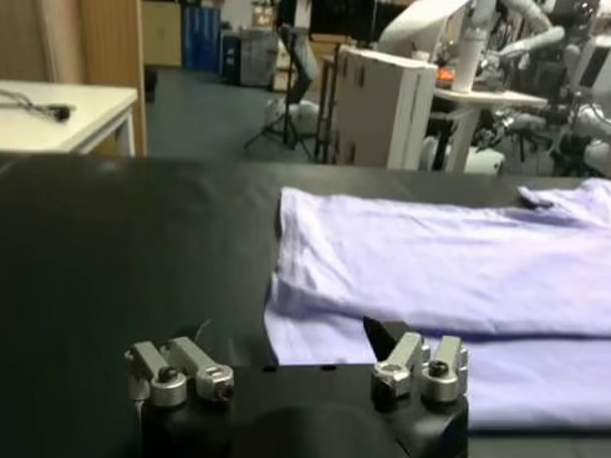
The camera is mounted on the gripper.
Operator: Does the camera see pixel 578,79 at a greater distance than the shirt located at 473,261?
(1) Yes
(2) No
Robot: (1)
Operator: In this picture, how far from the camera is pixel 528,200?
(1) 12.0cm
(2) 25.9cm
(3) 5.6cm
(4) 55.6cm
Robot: (4)
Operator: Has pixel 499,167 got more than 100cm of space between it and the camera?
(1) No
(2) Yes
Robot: (2)
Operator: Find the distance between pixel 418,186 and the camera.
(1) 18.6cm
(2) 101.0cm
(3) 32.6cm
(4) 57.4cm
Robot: (4)
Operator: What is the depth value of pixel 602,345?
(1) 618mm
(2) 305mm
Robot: (2)
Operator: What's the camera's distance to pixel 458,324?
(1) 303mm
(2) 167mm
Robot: (1)
